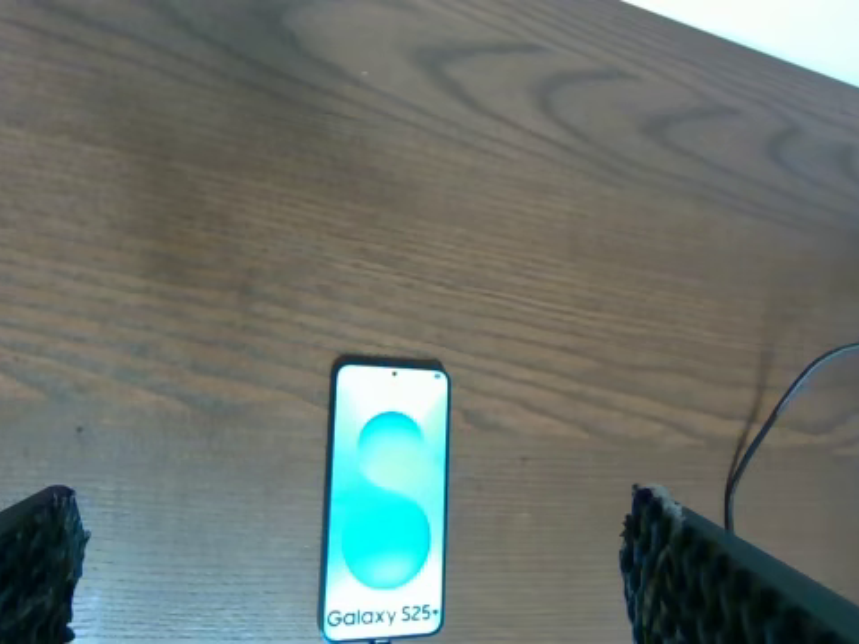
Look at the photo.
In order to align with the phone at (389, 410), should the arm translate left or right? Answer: I'd say right.
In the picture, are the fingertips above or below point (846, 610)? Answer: The fingertips appear above point (846, 610) in the picture.
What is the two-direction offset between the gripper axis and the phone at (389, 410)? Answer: It's 1.5 cm right and 12.9 cm down in the gripper's frame.
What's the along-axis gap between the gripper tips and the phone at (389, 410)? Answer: 21.9 cm forward.
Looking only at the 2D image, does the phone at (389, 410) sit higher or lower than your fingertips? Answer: In the 2D image, the phone at (389, 410) appears higher than the fingertips.
